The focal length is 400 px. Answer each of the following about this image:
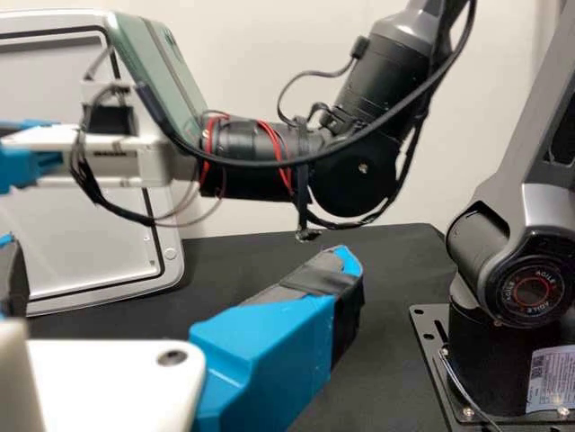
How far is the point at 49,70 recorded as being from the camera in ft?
1.561

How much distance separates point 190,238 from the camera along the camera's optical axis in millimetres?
782

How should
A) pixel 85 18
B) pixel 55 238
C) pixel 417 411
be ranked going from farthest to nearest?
pixel 55 238 → pixel 85 18 → pixel 417 411

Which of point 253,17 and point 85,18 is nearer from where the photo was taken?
point 85,18

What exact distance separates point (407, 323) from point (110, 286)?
0.407 metres

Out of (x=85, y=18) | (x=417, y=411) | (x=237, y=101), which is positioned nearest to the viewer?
(x=417, y=411)

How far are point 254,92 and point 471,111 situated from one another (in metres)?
0.364

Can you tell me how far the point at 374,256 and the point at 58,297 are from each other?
0.468 m

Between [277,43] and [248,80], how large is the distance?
72 millimetres

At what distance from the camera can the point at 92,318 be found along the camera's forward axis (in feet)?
1.837

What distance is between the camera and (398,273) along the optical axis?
1.931 feet

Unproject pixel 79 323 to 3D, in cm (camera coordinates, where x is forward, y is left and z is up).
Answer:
(55.0, 27.8, -14.3)

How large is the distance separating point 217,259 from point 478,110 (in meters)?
0.508

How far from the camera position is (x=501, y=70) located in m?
0.659

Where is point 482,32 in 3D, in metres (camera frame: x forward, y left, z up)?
(0.639, -0.309, 0.289)

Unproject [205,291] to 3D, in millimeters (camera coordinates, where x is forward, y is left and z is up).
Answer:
(595, 118, -109)

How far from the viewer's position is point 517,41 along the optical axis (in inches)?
25.37

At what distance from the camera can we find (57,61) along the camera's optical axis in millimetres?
471

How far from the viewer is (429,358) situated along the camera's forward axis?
404 millimetres

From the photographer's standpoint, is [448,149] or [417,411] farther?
[448,149]

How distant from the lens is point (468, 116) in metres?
0.686

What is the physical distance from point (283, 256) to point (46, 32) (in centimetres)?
43.6

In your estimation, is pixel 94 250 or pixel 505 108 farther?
pixel 505 108
